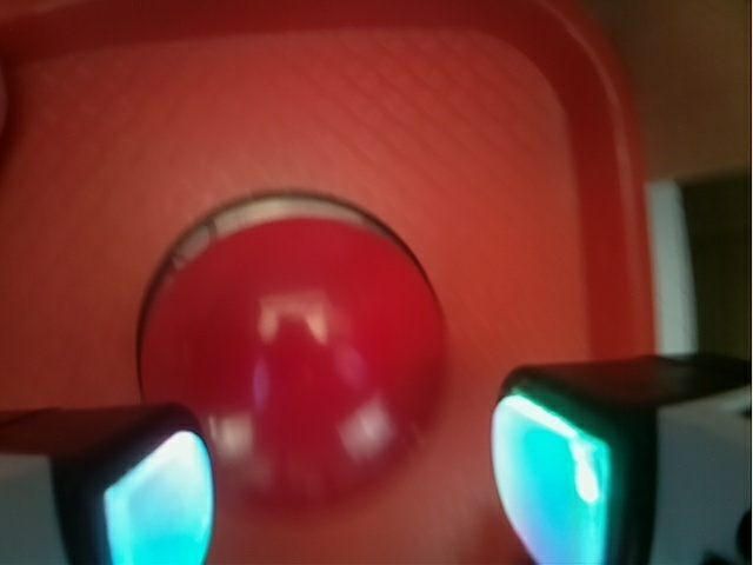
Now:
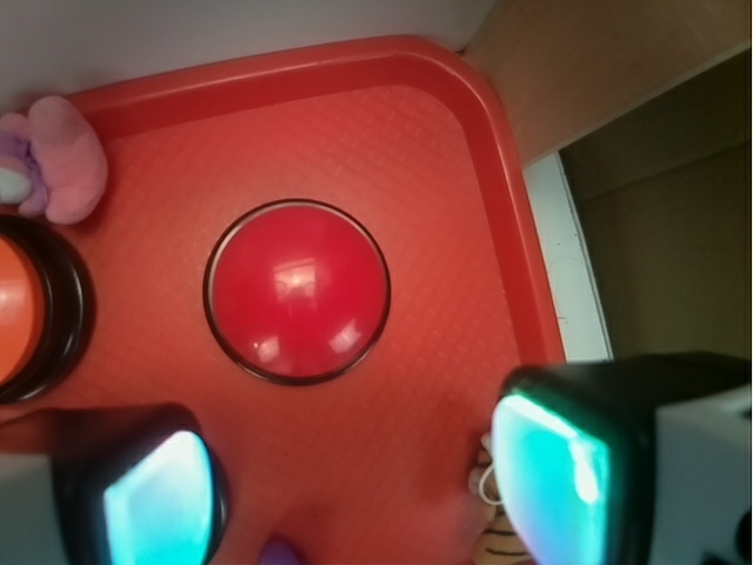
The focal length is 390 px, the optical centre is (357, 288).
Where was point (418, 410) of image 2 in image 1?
[449, 517]
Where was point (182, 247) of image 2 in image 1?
[114, 249]
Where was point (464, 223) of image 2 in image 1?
[548, 253]
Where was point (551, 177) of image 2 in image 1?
[662, 200]
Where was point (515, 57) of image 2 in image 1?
[669, 21]
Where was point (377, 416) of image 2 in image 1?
[390, 524]
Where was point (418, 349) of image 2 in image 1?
[461, 432]
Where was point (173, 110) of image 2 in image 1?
[122, 21]
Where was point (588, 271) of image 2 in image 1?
[687, 334]
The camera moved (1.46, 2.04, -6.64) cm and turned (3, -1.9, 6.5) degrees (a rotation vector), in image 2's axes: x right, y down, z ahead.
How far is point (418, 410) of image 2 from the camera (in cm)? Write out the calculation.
In image 1: (449, 517)
Lens distortion: too large to triangulate
Depth ~ 18.9 cm
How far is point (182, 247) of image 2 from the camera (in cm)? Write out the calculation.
In image 1: (114, 249)
Lens distortion: too large to triangulate
Depth ~ 17.2 cm
